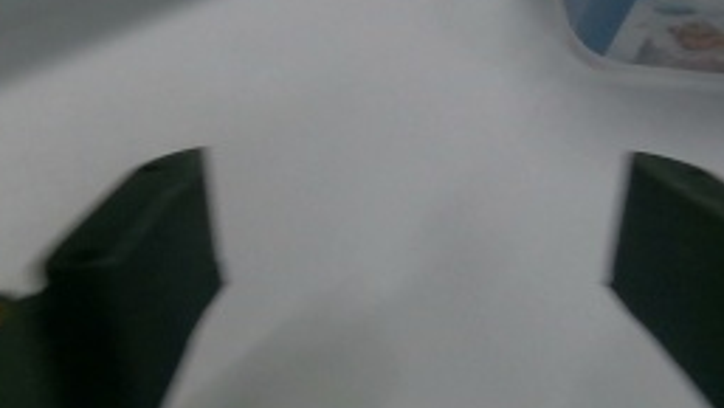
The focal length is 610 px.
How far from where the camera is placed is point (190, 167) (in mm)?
92

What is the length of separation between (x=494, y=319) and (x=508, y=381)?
0.049 feet

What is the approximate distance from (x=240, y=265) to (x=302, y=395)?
0.034m

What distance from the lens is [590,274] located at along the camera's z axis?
153 millimetres

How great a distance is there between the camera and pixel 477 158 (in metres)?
0.170

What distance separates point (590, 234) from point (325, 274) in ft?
0.232

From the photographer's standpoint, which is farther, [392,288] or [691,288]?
[392,288]

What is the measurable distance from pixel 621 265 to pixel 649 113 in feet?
0.344

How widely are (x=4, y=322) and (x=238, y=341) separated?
2.71 inches

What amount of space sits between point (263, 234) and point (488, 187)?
61 millimetres

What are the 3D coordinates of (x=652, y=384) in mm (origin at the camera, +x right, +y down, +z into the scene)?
(67, 41, 138)

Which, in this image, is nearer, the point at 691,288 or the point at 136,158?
the point at 691,288

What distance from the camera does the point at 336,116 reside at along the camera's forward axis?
17.3 centimetres

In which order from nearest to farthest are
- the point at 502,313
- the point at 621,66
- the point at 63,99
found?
1. the point at 502,313
2. the point at 63,99
3. the point at 621,66

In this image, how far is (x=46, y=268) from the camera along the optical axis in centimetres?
7.1

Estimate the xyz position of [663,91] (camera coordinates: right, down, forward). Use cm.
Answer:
(9.7, -3.6, 19.4)

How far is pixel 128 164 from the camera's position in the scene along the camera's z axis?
15.6 centimetres

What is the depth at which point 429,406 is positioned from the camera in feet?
0.428

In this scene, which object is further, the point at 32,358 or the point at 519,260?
the point at 519,260

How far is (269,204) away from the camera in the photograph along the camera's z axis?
0.154m

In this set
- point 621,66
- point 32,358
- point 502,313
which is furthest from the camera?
point 621,66

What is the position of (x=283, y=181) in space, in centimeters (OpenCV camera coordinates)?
(-2.0, -0.6, 15.9)

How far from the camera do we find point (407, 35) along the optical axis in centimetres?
19.5
